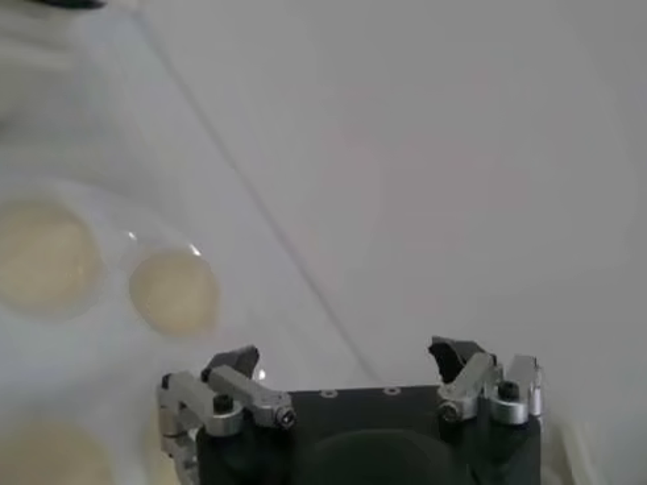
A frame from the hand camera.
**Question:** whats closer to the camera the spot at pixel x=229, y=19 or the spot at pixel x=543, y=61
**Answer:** the spot at pixel x=543, y=61

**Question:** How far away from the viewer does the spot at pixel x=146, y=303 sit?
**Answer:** 38.6 cm

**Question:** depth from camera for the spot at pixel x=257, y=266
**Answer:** 57.8 cm

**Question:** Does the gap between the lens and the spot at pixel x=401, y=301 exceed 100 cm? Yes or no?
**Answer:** no

